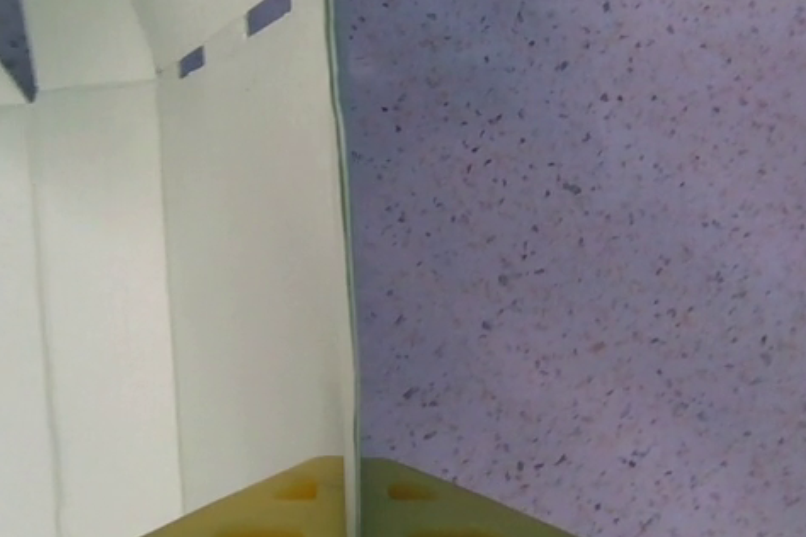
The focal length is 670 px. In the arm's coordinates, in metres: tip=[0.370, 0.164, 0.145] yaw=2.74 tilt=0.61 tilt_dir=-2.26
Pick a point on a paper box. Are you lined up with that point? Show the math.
Paper box: at (77, 296)
Spot straight below the gripper: (278, 396)
Offset right in the image ≈ -0.062 m
Offset up in the image ≈ 0.033 m
Image right, in the arm's axes = (cos(yaw), sin(yaw)) = (cos(2.74), sin(2.74)) = (-0.920, 0.391)
Image up, in the arm's axes = (-sin(yaw), cos(yaw)) = (-0.391, -0.920)
Move = offset right × image right + offset up × image up = -0.062 × (-0.920, 0.391) + 0.033 × (-0.391, -0.920) = (0.044, -0.055) m
Target = tip + move = (0.370, 0.164) + (0.044, -0.055) = (0.414, 0.109) m
Distance to move = √(0.044² + (-0.055)²) = 0.070 m
Lined up (within 0.02 m)? 0.070 ≥ 0.02, so no
